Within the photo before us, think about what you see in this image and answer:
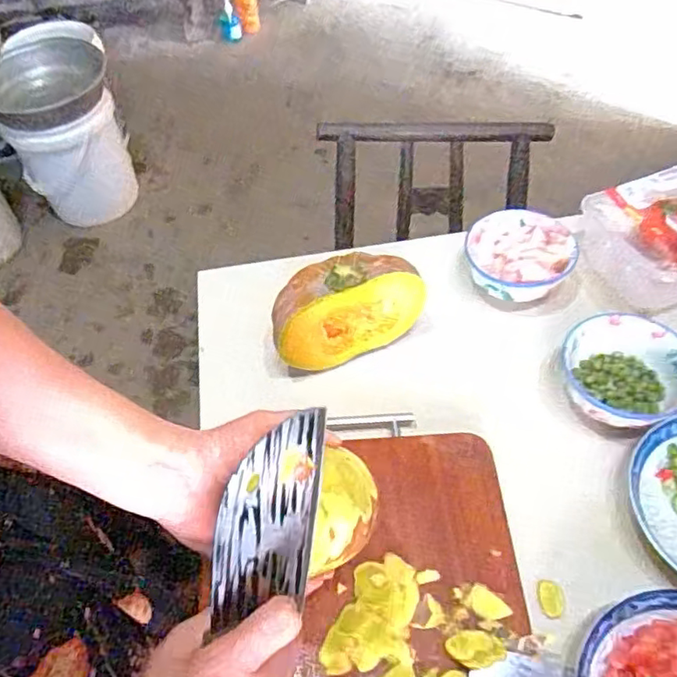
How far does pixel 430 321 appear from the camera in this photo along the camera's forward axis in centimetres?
68.9

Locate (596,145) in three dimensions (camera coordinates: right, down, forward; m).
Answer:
(0.795, -0.595, 1.867)

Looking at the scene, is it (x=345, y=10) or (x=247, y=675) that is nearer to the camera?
(x=247, y=675)

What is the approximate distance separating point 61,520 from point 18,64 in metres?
1.738

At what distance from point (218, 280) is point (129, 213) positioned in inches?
48.51

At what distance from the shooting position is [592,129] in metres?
1.885

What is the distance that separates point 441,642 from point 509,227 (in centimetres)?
46.7

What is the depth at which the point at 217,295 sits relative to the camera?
71.8 cm

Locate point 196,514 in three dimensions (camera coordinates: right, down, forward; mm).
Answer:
(-89, 111, 368)

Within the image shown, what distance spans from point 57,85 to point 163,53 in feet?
2.933

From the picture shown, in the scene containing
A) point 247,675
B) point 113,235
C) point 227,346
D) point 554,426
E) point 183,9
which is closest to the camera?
point 247,675

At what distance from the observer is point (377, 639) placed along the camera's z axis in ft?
1.505

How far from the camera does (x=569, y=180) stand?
74.83 inches

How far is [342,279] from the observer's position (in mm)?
595

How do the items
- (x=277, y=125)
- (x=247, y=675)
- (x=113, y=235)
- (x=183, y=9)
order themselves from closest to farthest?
(x=247, y=675) < (x=113, y=235) < (x=277, y=125) < (x=183, y=9)

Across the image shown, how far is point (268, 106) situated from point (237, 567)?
2014 mm

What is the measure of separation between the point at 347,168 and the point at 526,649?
828 millimetres

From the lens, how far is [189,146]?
200.0 cm

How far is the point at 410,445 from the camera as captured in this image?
0.565 m

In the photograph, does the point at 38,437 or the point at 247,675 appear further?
the point at 38,437

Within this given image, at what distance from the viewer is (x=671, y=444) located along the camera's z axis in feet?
1.823

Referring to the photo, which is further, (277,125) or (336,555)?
(277,125)

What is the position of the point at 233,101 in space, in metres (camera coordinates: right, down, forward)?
(-0.379, -0.855, 2.167)
